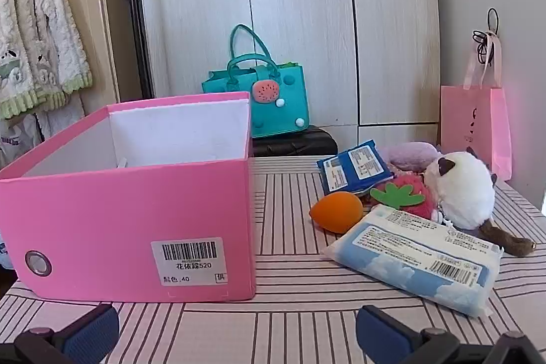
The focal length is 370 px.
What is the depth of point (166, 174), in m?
0.224
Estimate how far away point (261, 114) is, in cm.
105.5
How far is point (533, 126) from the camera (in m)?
0.689
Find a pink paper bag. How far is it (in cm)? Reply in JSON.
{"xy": [474, 124], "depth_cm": 88.8}
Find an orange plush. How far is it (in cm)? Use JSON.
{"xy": [335, 211], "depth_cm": 33.6}
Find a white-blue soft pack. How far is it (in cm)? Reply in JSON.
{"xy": [415, 258], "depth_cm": 26.4}
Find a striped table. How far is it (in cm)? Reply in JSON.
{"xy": [280, 343], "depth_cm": 23.2}
